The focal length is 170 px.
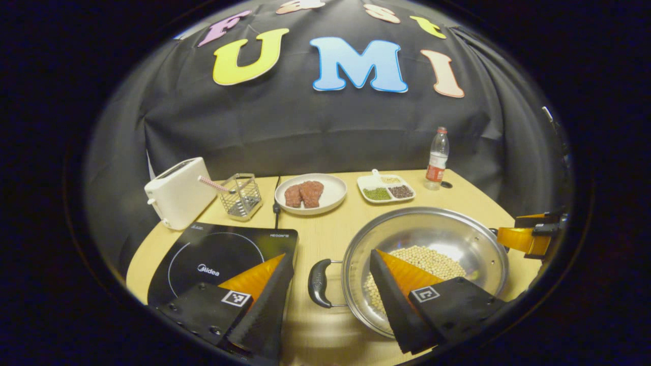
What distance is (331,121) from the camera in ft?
1.886

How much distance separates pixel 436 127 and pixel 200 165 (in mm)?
973

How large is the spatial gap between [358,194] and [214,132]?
659 millimetres

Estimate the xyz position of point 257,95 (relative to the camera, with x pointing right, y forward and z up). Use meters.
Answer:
(-0.265, 0.503, 0.402)

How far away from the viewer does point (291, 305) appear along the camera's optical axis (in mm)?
199

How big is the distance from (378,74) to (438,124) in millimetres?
366

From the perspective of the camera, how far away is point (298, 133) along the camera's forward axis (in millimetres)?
592

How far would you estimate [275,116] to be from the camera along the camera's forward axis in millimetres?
554

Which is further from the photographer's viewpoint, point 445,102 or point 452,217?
point 445,102

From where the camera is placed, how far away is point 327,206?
0.416 m

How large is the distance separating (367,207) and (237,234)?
1.125ft

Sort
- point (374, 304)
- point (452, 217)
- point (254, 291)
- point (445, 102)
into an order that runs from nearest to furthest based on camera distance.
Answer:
point (254, 291) < point (374, 304) < point (452, 217) < point (445, 102)

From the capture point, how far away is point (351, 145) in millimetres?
620

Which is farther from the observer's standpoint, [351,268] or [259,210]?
[259,210]

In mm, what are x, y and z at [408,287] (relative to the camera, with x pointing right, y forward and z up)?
(56, 78, -78)

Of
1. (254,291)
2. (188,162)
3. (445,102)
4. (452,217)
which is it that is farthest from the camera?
(445,102)

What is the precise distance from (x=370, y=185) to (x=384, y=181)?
6.0 centimetres

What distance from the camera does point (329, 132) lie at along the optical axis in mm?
595

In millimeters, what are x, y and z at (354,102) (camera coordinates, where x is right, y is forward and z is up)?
(111, 538, 361)

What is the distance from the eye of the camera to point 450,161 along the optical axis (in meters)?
0.646

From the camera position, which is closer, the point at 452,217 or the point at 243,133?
the point at 452,217

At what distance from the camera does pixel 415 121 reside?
564mm

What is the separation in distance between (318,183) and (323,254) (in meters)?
0.301
